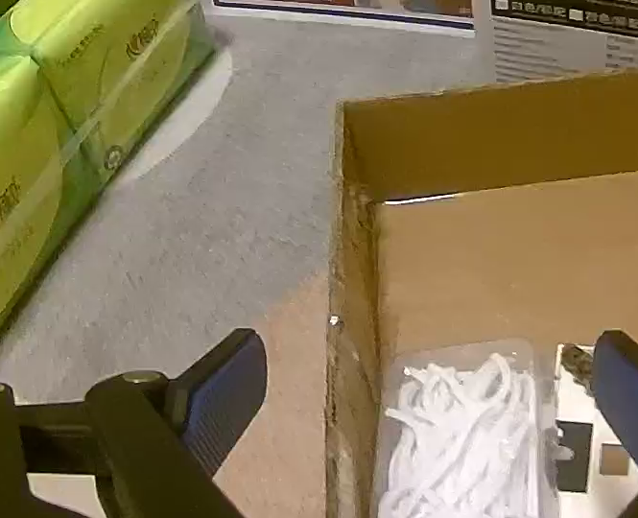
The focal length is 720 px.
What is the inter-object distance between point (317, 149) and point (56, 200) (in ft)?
0.464

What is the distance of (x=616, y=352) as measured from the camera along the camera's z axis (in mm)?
123

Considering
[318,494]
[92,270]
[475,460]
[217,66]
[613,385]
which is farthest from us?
[217,66]

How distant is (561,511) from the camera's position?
0.229m

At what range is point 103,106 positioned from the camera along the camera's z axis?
1.210 feet

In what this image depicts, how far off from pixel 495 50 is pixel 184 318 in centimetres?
19.5

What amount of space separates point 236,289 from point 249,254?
20mm

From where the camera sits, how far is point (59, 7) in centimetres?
35.0

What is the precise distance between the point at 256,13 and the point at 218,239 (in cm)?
20.6

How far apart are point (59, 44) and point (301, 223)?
0.503 ft

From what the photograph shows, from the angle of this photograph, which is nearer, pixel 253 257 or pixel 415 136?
pixel 415 136

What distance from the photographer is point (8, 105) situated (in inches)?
12.39

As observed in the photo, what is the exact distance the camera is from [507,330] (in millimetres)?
283

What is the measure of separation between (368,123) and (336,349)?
0.119 meters

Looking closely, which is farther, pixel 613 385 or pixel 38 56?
pixel 38 56

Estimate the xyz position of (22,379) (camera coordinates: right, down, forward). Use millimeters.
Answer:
(-144, 60, 321)

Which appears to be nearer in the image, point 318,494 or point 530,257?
point 318,494

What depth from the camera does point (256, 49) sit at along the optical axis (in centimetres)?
45.1

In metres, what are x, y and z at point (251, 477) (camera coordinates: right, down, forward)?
(-0.028, 0.085, 0.269)

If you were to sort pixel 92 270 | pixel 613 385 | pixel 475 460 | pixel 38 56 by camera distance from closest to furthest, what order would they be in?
pixel 613 385
pixel 475 460
pixel 38 56
pixel 92 270

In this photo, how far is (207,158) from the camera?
1.286 ft

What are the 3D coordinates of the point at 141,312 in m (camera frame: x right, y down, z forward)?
(-0.085, 0.026, 0.333)

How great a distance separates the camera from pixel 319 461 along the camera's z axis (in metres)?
0.268
